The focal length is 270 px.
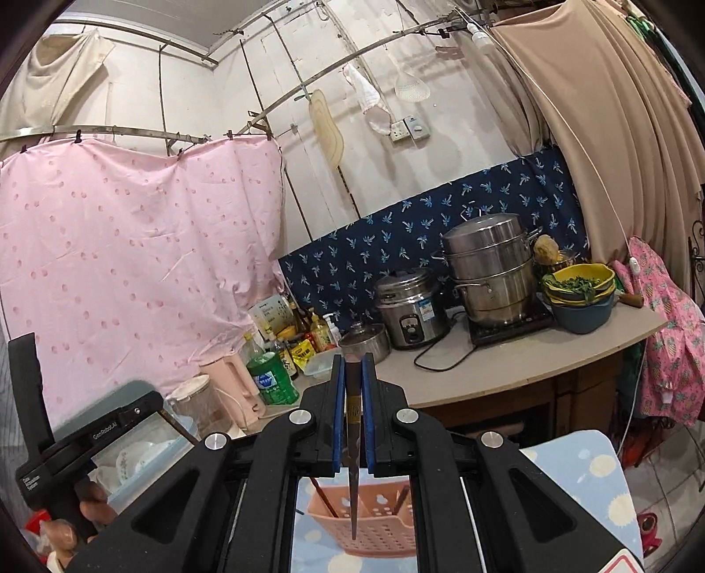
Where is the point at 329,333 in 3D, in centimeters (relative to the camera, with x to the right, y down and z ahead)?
(-11.2, 16.7, 122.0)

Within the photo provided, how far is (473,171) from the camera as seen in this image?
106.0 centimetres

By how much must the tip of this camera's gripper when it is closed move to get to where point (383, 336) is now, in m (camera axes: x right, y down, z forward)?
(0.105, 0.110, 0.867)

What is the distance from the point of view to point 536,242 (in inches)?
30.64

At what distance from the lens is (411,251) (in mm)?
1143

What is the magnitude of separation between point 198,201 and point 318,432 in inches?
48.11

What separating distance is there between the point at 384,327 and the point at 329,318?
37.1 cm

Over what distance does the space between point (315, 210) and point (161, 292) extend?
861 millimetres

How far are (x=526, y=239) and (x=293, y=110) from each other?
1.30 meters

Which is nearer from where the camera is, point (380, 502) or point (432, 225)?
point (380, 502)

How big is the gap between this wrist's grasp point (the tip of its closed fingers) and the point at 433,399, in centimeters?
59.8

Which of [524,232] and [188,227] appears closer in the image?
[524,232]

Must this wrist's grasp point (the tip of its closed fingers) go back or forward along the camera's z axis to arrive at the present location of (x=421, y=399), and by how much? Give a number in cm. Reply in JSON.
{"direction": "forward", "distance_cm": 53.8}

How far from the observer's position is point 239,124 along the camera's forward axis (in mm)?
1274

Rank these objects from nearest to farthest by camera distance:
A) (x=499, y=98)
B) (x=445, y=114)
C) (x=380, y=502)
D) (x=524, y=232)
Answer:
(x=380, y=502) < (x=524, y=232) < (x=499, y=98) < (x=445, y=114)

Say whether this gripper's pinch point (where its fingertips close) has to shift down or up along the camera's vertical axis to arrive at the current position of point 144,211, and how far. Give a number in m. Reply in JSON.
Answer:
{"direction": "up", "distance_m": 0.335}

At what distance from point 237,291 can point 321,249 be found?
0.44 m

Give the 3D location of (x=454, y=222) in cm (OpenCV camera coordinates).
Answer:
(41.2, -30.2, 104.5)

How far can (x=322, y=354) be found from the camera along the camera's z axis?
1.08 metres

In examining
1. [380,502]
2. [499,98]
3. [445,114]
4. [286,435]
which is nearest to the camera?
[286,435]

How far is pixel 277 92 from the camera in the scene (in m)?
1.21

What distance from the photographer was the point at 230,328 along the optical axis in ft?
3.35

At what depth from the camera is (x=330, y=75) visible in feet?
3.62

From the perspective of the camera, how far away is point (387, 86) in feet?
3.42

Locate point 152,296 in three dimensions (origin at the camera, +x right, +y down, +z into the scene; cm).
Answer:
(-65.0, 0.0, 70.7)

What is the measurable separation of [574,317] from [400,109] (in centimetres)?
113.9

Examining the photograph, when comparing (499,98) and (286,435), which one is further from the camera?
(499,98)
